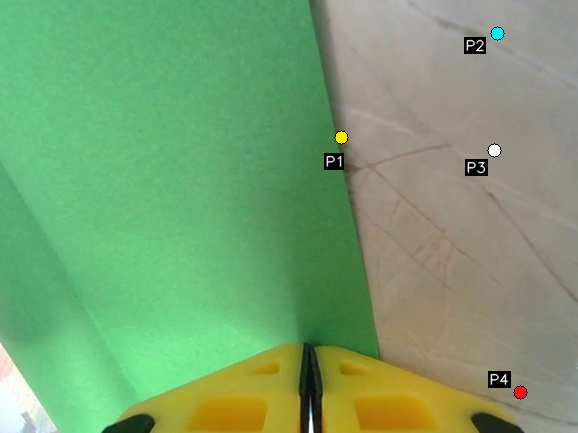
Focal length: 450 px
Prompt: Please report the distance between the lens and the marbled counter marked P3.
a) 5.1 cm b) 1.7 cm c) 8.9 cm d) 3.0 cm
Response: a

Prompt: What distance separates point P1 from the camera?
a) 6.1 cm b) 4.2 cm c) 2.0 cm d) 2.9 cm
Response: a

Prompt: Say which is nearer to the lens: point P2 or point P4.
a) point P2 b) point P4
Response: a

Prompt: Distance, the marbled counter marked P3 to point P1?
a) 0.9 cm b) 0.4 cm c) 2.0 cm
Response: c

